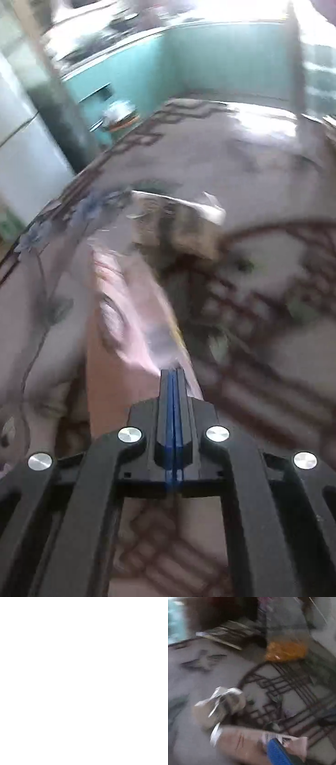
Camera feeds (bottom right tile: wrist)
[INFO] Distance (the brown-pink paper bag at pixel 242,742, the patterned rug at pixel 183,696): 7.0 inches
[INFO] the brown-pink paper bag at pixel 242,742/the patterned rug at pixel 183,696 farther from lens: The patterned rug
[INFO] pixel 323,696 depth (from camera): 14.6 inches
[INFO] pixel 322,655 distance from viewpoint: 20.6 inches
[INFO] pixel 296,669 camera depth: 16.9 inches
